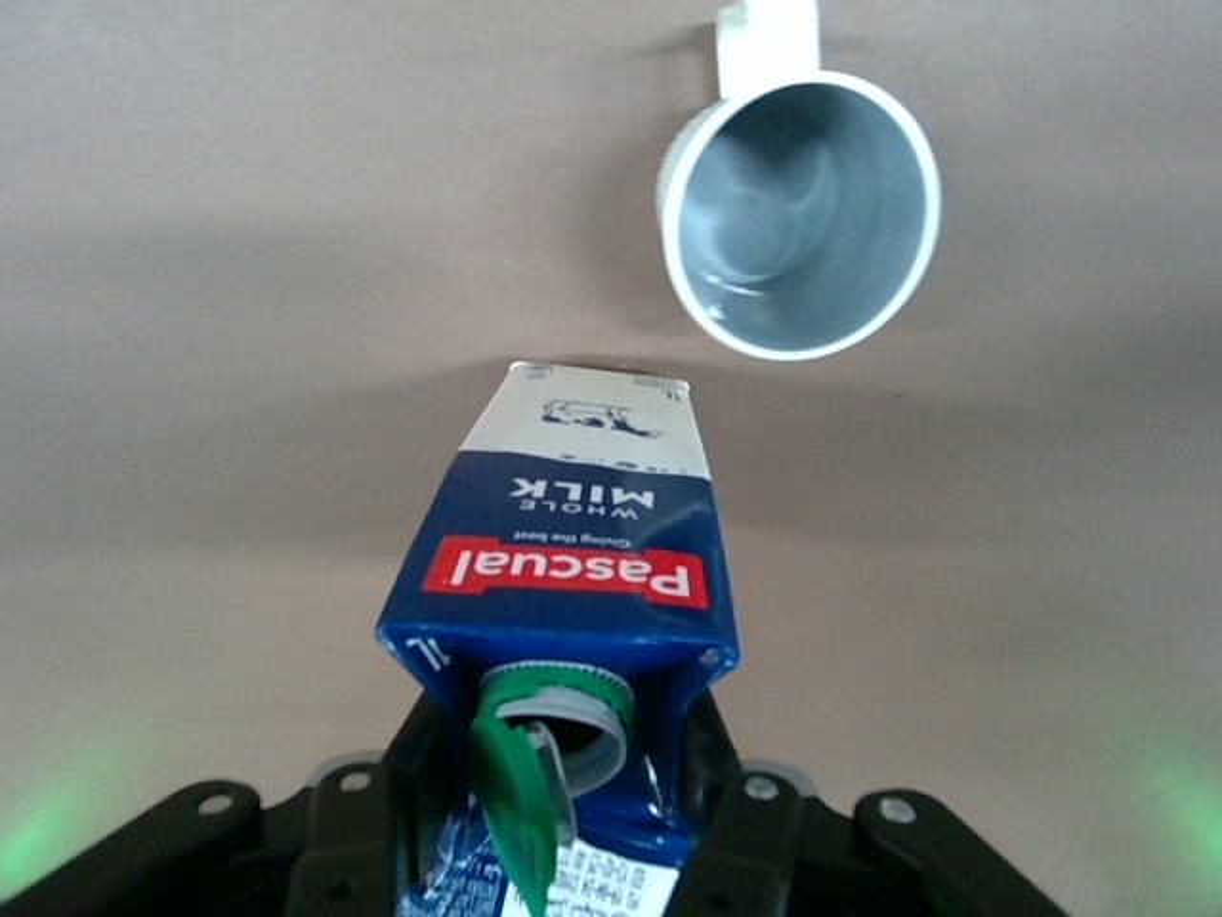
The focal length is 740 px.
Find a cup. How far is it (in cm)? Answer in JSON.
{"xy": [799, 190], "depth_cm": 28.8}
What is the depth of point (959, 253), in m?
0.31
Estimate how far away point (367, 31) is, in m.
0.28
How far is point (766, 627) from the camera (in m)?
0.39
